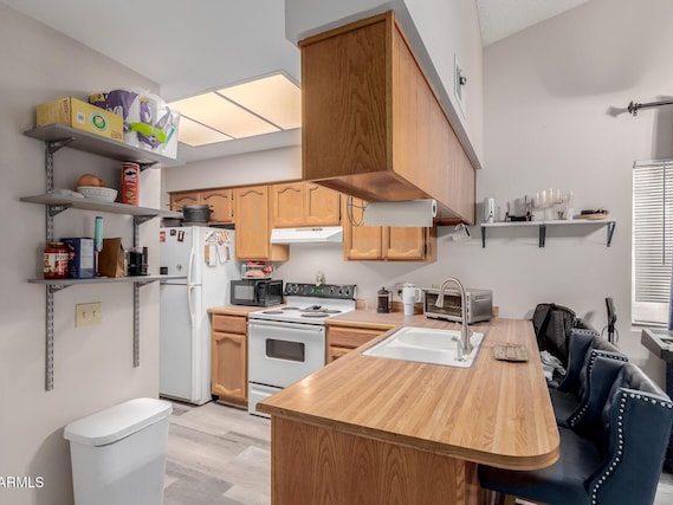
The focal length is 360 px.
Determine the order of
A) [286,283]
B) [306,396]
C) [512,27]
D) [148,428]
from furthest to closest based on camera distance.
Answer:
1. [286,283]
2. [512,27]
3. [148,428]
4. [306,396]

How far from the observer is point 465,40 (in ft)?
7.34

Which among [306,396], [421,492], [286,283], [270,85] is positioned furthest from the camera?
[286,283]

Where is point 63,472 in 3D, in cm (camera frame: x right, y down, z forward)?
(-130, 105, 173)

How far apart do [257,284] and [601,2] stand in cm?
372

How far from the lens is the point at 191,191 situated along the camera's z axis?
14.2 ft

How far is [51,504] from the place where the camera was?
1688mm

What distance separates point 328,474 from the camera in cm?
121

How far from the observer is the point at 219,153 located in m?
3.96

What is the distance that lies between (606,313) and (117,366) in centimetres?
336

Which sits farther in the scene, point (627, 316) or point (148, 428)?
point (627, 316)

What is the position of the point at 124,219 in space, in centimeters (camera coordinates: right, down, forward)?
(-120, -19, 205)

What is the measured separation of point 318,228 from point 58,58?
2.23 metres

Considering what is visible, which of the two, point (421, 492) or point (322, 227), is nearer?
point (421, 492)

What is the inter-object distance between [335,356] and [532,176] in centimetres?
221

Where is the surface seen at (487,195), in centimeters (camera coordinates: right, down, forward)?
(132, -50, 316)

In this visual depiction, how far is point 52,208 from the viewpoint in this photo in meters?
1.68

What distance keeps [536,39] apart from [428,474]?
11.0 ft

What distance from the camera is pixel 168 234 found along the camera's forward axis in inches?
144

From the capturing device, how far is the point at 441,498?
1059mm

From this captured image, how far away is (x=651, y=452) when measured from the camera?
109 centimetres

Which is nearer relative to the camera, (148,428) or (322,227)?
(148,428)

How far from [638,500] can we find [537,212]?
2.26 meters
